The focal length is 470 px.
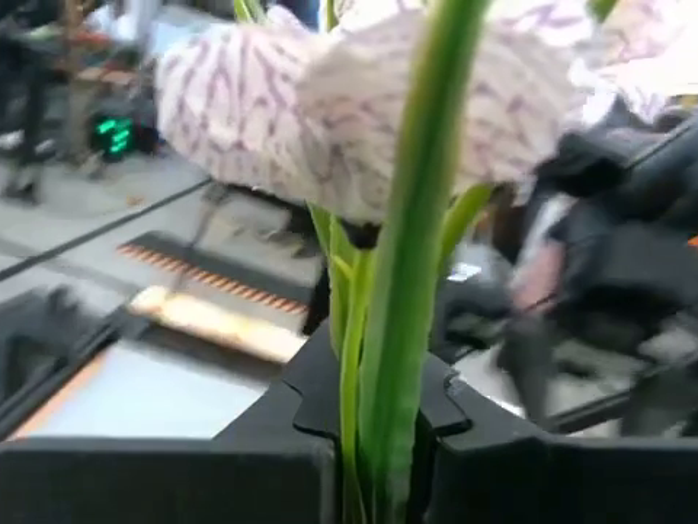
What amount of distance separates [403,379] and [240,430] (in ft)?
0.07

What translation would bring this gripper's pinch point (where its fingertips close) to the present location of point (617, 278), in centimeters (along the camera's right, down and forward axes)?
(14.3, -1.1, 15.5)

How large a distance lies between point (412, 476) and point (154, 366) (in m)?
0.55

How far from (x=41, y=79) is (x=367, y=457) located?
390.5 centimetres

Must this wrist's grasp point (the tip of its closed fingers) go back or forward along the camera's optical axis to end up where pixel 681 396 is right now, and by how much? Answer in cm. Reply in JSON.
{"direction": "forward", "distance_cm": 15.7}

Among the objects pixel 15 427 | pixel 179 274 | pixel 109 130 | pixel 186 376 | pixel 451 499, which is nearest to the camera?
pixel 451 499

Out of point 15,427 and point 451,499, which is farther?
point 15,427

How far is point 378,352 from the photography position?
63 millimetres

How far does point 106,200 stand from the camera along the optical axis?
341.2 centimetres

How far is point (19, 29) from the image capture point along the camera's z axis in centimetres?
318.9

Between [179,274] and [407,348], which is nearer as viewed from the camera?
[407,348]

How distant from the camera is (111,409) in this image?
0.46 m

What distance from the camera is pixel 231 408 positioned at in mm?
528

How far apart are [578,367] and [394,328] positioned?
26.7 cm

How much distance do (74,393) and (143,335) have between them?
0.471 feet

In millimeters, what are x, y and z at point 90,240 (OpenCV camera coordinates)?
(-1555, -127, 2705)

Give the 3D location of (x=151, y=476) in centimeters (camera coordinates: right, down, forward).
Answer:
(-1.5, 1.6, 3.3)

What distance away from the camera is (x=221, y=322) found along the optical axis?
0.69 meters

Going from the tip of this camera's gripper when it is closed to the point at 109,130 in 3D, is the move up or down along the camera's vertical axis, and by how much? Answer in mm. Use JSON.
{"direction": "up", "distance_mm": 1164}

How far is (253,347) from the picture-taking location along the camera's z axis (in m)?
0.66

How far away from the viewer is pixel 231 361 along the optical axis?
61.5 centimetres

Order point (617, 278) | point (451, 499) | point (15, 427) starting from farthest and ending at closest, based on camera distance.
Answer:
point (15, 427)
point (617, 278)
point (451, 499)

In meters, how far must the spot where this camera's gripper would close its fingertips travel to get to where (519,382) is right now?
0.22

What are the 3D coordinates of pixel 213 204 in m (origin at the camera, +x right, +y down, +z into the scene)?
(-1.171, -0.491, 3.963)

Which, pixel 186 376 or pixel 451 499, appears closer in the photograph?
pixel 451 499

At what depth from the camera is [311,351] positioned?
0.09 m
